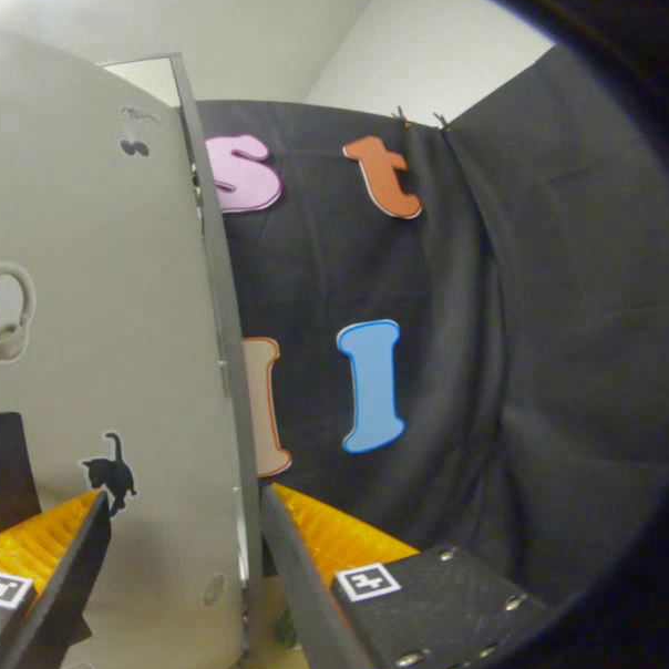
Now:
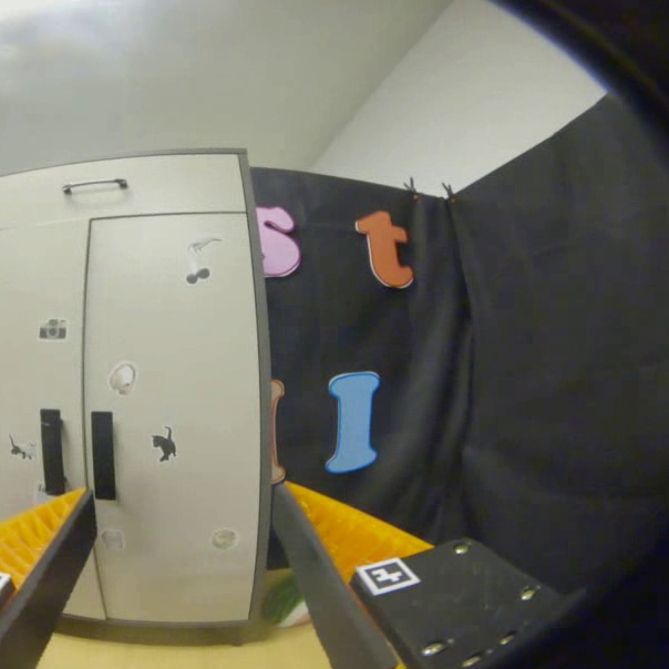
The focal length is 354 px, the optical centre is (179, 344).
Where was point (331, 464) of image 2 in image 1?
[349, 442]
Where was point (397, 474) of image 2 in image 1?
[430, 448]
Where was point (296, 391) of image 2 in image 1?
[296, 350]
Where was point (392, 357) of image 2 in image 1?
[410, 302]
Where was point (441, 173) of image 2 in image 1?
[432, 103]
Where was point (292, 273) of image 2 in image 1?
[273, 205]
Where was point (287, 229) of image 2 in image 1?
[260, 157]
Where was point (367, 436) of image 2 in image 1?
[390, 403]
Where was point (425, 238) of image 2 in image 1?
[427, 166]
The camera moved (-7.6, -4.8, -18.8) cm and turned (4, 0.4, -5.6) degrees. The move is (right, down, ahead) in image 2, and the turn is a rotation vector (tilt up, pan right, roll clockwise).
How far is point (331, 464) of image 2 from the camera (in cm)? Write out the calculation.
Same point in image 1: (349, 442)
Lens distortion: too large to triangulate
Depth by eye ≈ 81.8 cm
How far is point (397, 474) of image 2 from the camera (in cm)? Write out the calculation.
Same point in image 1: (430, 448)
Lens distortion: too large to triangulate
Depth by eye ≈ 80.4 cm
